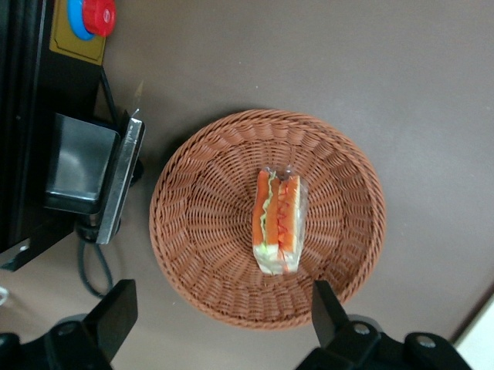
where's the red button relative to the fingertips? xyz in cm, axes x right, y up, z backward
(-13.4, 22.1, -12.3)
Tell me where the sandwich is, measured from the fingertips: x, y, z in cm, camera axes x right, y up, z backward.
(4.3, 1.8, -15.0)
